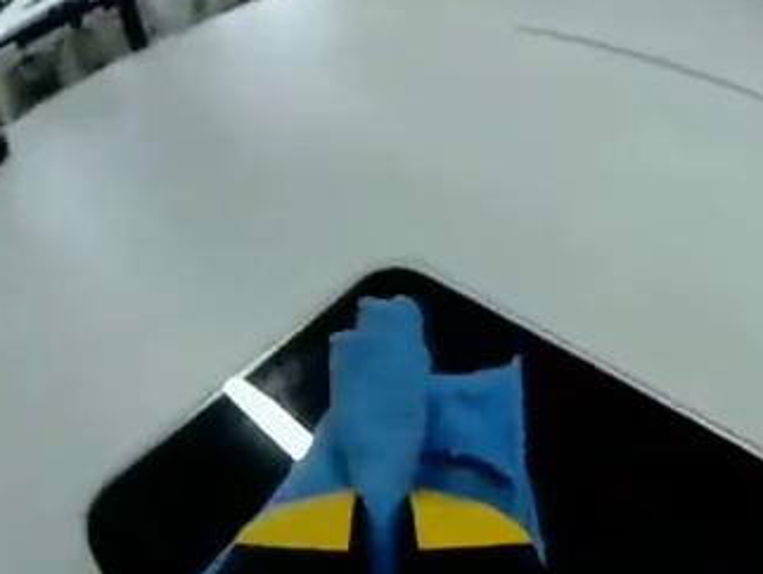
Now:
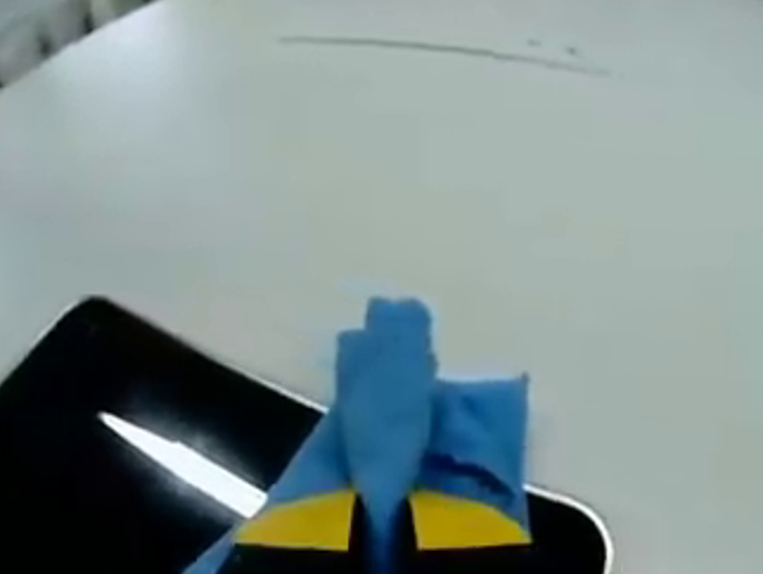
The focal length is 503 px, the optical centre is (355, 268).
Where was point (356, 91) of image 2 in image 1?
[628, 98]
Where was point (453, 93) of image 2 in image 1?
[719, 121]
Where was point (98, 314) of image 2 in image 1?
[413, 286]
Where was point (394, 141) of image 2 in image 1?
[684, 159]
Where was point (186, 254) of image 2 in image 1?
[502, 236]
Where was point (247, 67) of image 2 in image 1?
[498, 50]
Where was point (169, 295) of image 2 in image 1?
[494, 278]
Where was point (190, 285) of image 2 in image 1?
[518, 271]
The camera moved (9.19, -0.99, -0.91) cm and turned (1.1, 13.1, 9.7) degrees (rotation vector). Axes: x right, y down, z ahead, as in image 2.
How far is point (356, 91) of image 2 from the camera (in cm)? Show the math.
Match in image 1: (628, 98)
Lens distortion: too large to triangulate
Depth by eye ≈ 33.4 cm
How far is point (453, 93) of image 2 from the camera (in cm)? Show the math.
Match in image 1: (719, 121)
Lens distortion: too large to triangulate
Depth by eye ≈ 31.6 cm
